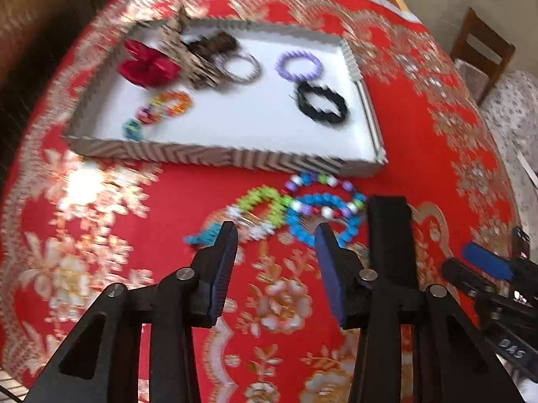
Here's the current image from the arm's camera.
Operator: Would a 10cm slot accommodate the black scrunchie @ column 324, row 116 widthwise?
Robot: yes
Operator: For the black scrunchie @ column 324, row 116 and the red floral cloth @ column 78, row 226, which is farther from the camera?
Robot: the black scrunchie
